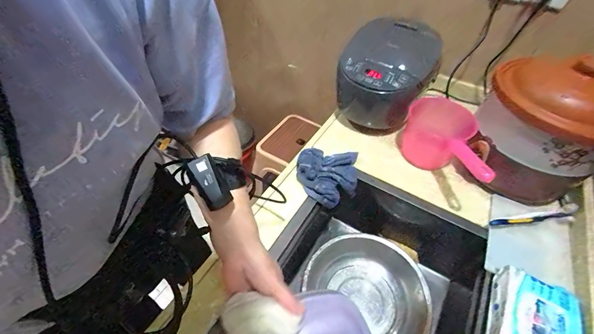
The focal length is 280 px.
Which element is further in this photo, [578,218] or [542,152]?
[578,218]

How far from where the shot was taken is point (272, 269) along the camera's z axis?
0.401 meters

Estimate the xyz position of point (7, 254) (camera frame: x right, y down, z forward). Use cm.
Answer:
(-21.0, 6.4, 20.6)

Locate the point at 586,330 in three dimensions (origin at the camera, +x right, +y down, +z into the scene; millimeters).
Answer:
(451, 255, 441)

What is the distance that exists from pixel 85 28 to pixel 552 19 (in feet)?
3.482

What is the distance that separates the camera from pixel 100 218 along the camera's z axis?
0.276m

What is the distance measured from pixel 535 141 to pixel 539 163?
0.148 ft

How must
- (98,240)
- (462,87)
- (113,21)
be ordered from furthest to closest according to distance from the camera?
(462,87) → (98,240) → (113,21)

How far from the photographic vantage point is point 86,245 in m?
0.284

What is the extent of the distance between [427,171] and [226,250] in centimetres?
52.9

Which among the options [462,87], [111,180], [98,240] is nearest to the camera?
[111,180]

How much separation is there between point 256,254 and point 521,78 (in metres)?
0.684

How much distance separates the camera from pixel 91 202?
0.838ft

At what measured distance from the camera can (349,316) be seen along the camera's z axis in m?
0.473

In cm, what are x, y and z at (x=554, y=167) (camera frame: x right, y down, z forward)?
(48.3, 0.1, 53.1)

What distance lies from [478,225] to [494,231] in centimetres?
2.9

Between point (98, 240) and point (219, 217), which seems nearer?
point (98, 240)

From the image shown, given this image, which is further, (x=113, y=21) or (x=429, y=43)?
(x=429, y=43)

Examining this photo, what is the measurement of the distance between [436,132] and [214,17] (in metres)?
0.546

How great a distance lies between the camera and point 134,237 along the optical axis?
387 millimetres

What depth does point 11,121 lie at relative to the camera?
174mm

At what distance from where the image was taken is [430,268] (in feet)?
2.453

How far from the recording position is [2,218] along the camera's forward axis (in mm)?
194
